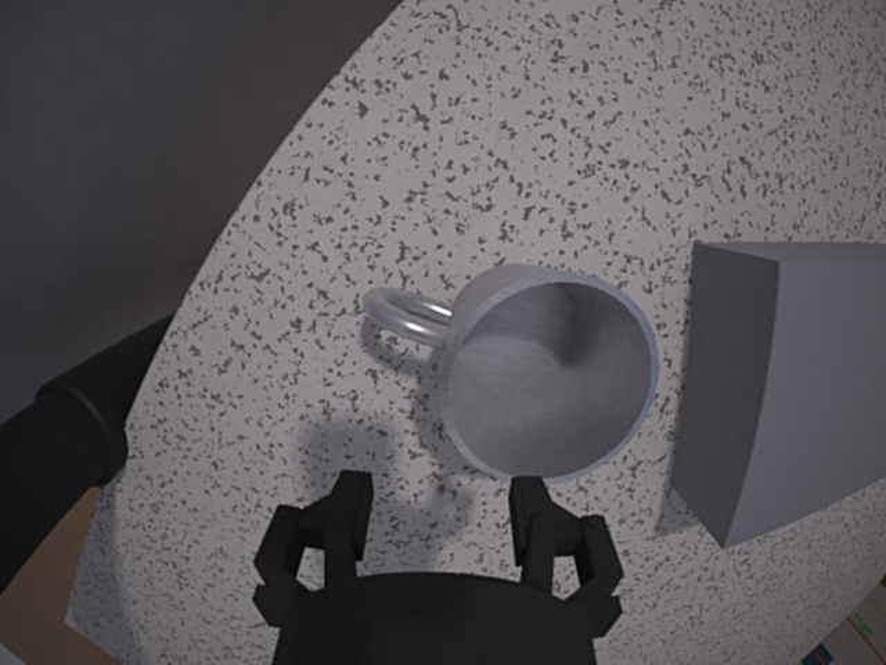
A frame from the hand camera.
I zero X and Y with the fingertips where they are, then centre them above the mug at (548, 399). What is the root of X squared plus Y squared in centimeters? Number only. 5
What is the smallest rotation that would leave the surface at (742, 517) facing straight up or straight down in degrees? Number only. 1
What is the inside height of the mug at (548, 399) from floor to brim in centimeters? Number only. 8
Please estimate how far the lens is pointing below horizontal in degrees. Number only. 74
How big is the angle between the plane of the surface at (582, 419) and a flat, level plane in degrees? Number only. 85
